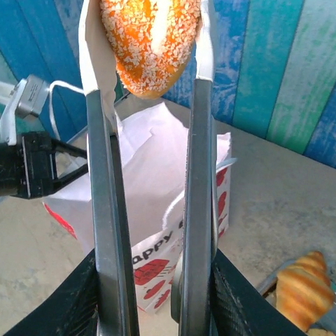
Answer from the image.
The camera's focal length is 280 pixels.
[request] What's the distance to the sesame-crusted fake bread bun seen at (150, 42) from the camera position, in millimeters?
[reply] 134 mm.
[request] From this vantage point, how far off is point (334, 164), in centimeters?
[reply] 63.0 cm.
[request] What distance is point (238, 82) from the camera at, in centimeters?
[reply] 64.8 cm.
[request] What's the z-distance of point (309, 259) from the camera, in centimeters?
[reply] 45.8 cm.
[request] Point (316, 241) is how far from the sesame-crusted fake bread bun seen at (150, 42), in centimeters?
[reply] 51.6 cm.
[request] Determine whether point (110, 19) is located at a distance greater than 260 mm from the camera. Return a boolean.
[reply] False
